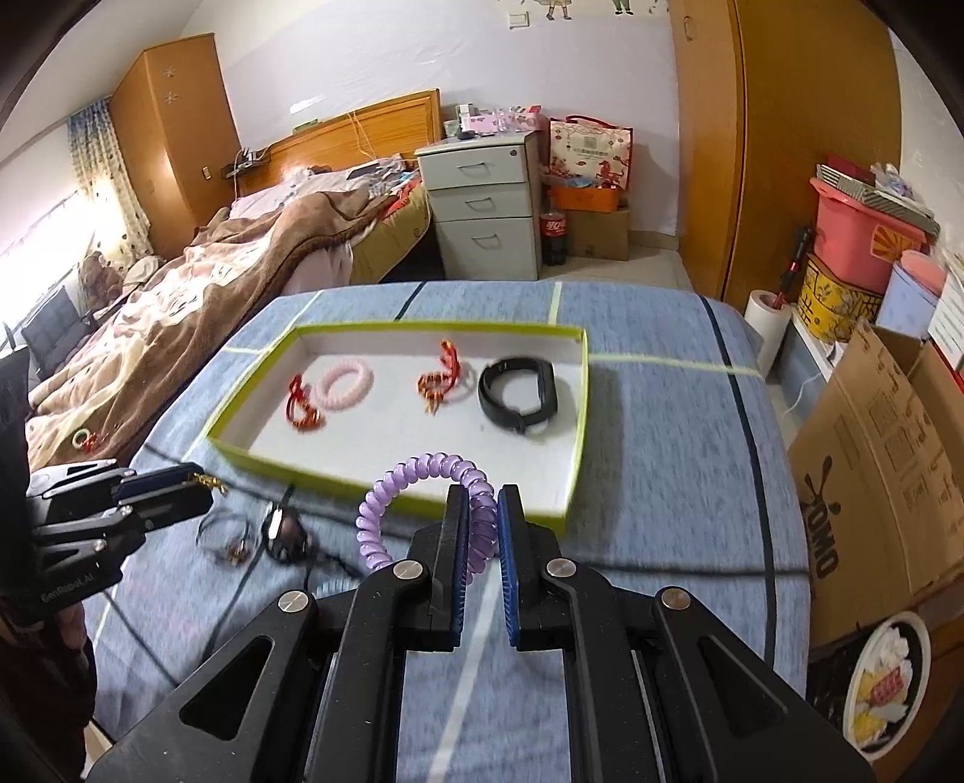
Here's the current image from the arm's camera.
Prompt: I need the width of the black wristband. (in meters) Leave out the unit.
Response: 0.051

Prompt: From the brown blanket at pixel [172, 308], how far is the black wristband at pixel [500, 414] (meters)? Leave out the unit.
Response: 1.176

